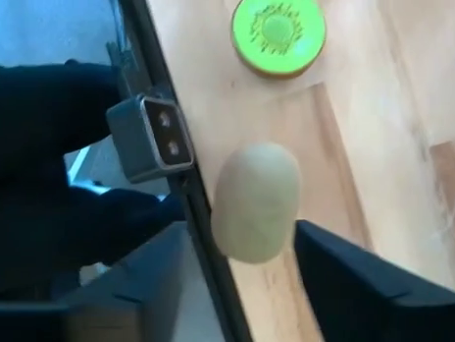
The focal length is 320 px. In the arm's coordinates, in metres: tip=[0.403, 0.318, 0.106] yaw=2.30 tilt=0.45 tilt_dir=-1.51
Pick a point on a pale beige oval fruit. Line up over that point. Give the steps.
Pale beige oval fruit: at (255, 200)
Going straight down, the gripper lands at: (273, 205)
Offset right in the picture ≈ -0.008 m
Offset up in the picture ≈ 0.003 m
Picture right, in the arm's axes = (cos(yaw), sin(yaw)) = (cos(2.30), sin(2.30)) = (-0.666, 0.746)
Picture up, in the arm's axes = (-sin(yaw), cos(yaw)) = (-0.746, -0.666)
Move = offset right * picture right + offset up * picture up = -0.008 * (-0.666, 0.746) + 0.003 * (-0.746, -0.666) = (0.003, -0.008) m
Goal = tip + move = (0.403, 0.318) + (0.003, -0.008) = (0.406, 0.310) m
Distance to move = sqrt(0.003^2 + (-0.008)^2) = 0.009 m
Lined up already (within 0.02 m)? 0.009 < 0.02, so yes
